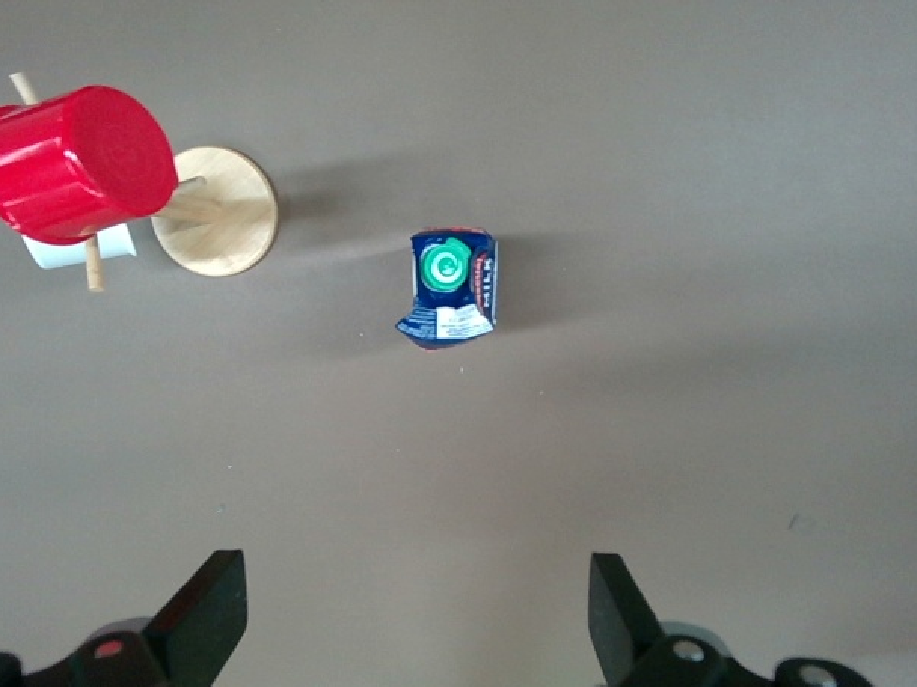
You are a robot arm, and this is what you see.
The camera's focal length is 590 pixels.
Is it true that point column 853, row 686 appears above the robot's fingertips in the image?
No.
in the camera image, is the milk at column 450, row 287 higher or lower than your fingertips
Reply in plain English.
The milk at column 450, row 287 is higher in the camera image.
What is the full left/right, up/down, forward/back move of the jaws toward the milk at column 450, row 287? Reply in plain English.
0.7 centimeters right, 9.6 centimeters up and 24.2 centimeters forward in the gripper frame.
